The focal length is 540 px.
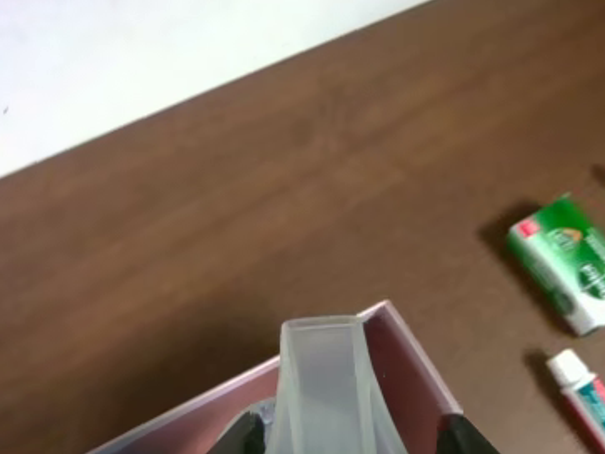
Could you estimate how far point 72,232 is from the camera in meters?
0.374

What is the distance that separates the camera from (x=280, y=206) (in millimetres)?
392

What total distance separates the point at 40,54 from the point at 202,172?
121 millimetres

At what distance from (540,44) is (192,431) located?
1.482 feet

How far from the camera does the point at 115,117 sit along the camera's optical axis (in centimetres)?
41.3

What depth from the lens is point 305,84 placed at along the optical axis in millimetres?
453

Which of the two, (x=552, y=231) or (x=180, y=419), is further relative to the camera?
(x=552, y=231)

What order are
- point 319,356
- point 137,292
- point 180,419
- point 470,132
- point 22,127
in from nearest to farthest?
point 319,356
point 180,419
point 137,292
point 22,127
point 470,132

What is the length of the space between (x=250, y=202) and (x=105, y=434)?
17.3 cm

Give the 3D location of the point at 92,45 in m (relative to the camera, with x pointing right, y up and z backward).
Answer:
(-0.130, 0.112, -0.357)

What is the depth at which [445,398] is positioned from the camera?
0.768ft

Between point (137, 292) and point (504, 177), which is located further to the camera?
point (504, 177)

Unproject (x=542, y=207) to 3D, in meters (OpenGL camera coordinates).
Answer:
(0.184, 0.015, -0.400)

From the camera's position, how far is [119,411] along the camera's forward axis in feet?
1.034

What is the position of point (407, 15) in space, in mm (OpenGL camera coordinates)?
(98, 196, -504)

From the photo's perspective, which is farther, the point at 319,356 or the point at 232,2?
the point at 232,2

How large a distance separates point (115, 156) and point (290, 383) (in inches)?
13.86

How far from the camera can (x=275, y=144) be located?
42.0 centimetres

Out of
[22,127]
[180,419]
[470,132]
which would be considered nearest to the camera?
[180,419]

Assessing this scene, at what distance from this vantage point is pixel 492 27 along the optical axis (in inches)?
19.80

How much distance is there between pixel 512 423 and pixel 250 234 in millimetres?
210

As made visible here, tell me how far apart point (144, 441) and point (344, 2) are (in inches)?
14.49

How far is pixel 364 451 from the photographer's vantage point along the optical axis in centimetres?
8.2
